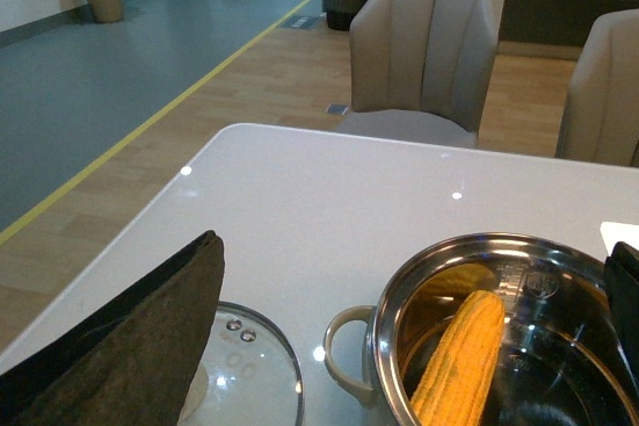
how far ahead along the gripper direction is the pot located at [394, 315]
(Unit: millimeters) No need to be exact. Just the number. 169
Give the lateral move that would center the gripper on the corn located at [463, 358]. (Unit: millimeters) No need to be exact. 59 to the right
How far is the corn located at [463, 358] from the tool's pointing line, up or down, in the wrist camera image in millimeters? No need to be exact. 226 down
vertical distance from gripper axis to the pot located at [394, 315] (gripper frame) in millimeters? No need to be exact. 216 down
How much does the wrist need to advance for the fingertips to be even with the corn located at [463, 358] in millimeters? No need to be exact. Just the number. 138
